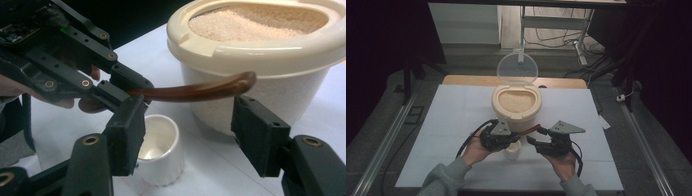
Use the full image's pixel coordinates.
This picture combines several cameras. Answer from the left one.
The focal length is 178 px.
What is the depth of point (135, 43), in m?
0.547
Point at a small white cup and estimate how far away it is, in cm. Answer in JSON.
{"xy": [159, 149], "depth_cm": 24.9}
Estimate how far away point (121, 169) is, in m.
0.074
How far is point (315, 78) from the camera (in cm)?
17.0
